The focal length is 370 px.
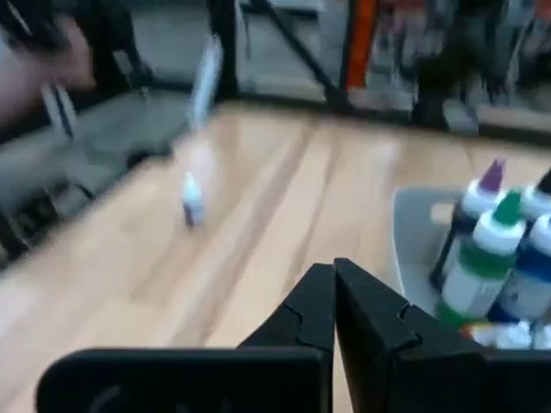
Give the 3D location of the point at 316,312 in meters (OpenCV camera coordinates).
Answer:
(0.008, 0.020, 0.070)

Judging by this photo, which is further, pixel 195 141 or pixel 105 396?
pixel 195 141

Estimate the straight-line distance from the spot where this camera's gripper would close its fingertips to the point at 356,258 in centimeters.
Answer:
25.1

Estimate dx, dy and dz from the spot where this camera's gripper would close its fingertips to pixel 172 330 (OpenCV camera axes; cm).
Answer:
(-9.3, 7.3, 17.0)

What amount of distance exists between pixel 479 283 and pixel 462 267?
0.015 meters

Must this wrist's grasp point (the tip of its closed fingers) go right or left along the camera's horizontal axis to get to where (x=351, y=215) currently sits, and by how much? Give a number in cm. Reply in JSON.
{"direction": "right", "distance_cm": 6.9}

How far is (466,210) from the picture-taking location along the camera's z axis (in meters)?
0.262

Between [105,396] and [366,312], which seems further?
[366,312]

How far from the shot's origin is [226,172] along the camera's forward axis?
0.486m

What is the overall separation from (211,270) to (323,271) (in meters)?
0.254

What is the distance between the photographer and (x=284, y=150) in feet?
1.806

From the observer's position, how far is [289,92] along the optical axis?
71.3 cm

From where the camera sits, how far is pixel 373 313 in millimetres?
68

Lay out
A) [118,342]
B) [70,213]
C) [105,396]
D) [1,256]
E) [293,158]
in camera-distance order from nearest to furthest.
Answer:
1. [105,396]
2. [118,342]
3. [1,256]
4. [70,213]
5. [293,158]

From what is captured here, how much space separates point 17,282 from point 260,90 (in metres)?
0.528

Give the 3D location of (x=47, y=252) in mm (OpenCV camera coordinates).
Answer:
(-206, 42, 347)

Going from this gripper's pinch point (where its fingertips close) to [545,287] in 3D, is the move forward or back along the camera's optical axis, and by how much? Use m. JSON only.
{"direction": "forward", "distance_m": 0.126}

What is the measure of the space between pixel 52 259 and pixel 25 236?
0.029m

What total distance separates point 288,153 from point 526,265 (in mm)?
360

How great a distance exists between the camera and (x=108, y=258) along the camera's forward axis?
1.124ft

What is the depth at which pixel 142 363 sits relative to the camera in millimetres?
35

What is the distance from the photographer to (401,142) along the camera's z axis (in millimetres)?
591

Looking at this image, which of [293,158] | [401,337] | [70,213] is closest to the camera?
[401,337]

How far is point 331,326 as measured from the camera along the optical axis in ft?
0.215

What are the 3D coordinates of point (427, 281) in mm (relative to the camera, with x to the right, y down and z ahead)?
(135, 67, 320)

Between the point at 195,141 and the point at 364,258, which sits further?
the point at 195,141

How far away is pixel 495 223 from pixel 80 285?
318mm
